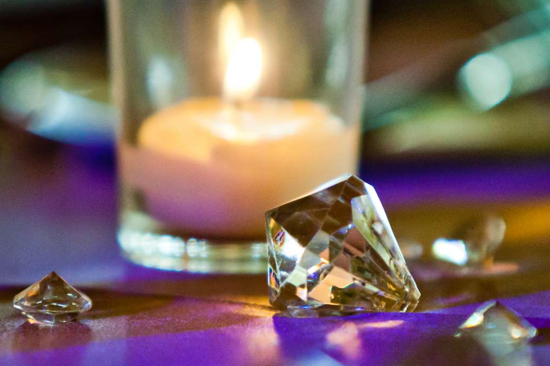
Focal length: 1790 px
Measured from the camera, the clear glass votive holder is 14 in away.
The lit candle flame lies at roughly 14 in from the camera.
The camera depth at the white wax candle is 14 in.
